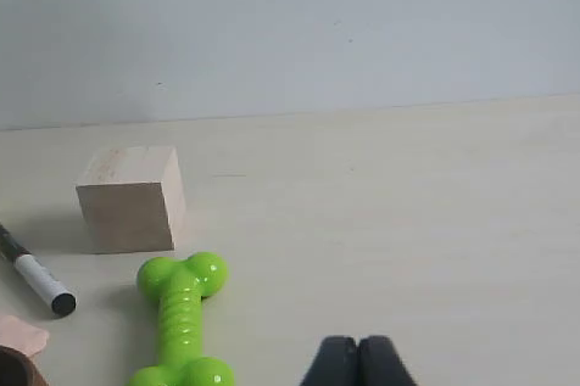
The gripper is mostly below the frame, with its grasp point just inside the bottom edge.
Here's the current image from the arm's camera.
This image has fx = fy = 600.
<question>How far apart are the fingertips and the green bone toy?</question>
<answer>About 0.214m</answer>
